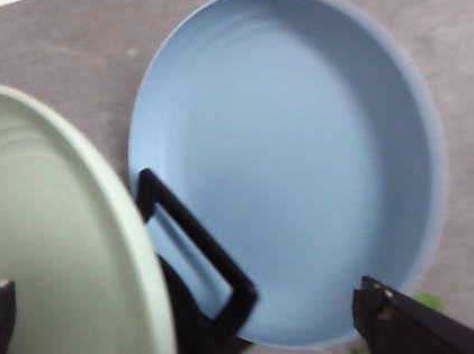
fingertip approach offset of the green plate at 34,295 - 85 millimetres
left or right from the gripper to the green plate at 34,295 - left
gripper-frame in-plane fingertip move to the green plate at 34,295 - 69 millimetres left, 52 millimetres down
